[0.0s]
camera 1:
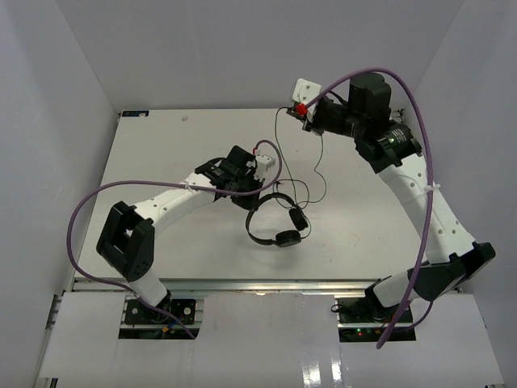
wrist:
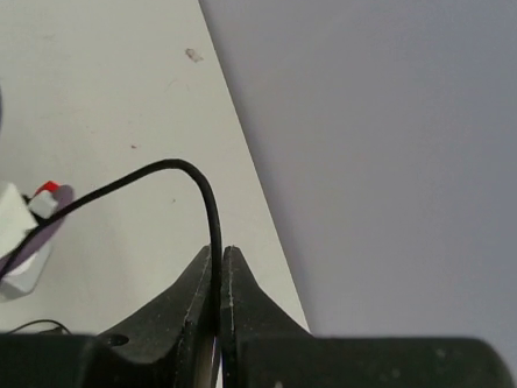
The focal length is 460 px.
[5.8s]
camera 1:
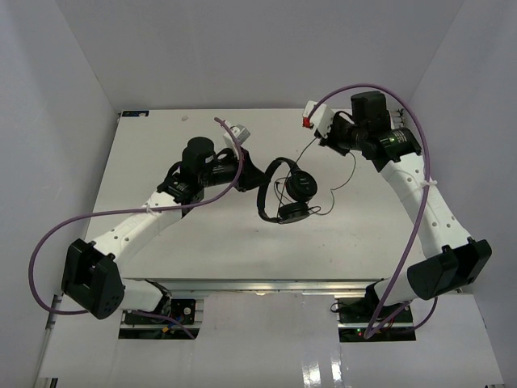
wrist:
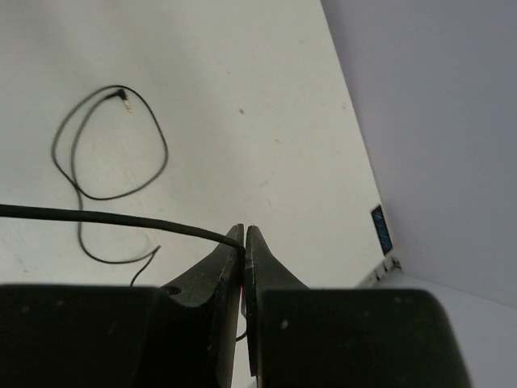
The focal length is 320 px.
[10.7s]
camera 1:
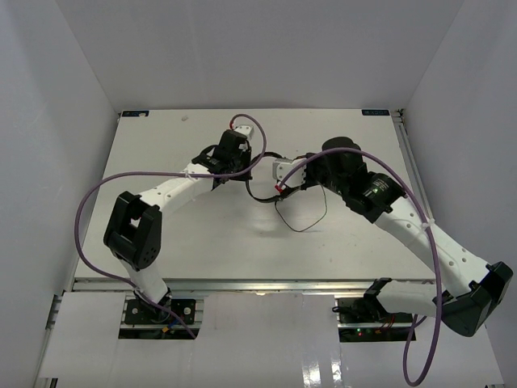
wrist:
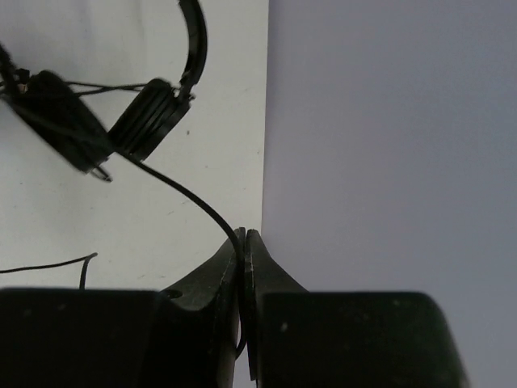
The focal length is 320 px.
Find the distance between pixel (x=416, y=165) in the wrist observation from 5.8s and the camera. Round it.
I'd estimate 54 cm.
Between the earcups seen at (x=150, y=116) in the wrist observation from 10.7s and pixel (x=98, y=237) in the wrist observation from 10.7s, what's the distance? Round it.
approx 23 cm
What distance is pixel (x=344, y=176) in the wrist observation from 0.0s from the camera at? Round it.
Around 64 cm.
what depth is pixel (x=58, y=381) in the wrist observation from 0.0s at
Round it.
Its depth is about 3 cm.
